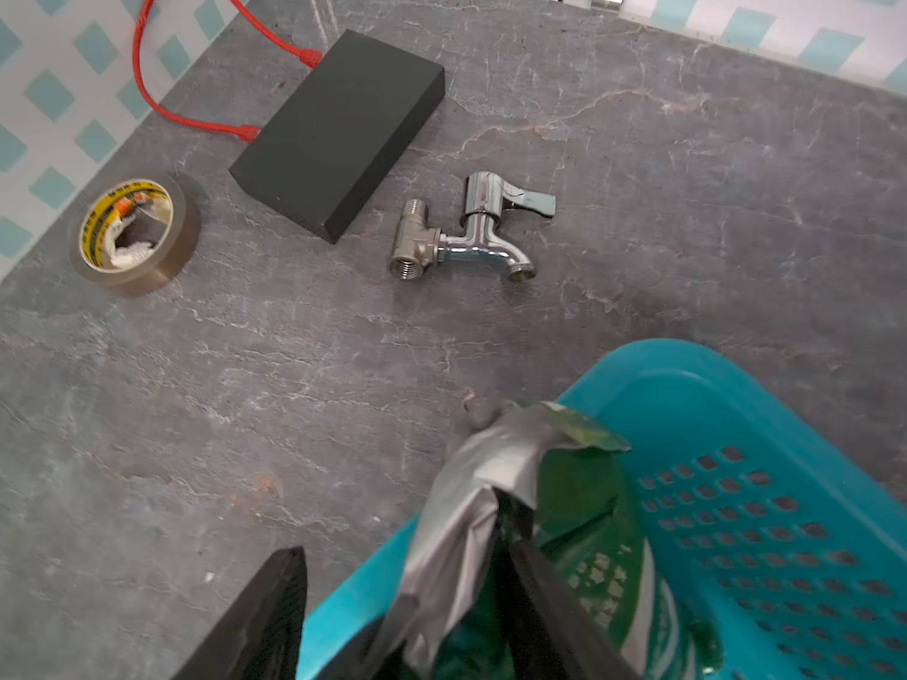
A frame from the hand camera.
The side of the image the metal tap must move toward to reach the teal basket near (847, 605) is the right.
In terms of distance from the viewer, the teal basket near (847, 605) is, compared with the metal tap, closer.
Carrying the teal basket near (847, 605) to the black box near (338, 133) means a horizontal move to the left in the frame.
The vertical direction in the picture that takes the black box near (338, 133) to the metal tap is down.
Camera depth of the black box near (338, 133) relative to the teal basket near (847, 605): farther.
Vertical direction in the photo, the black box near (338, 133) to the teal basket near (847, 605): down.
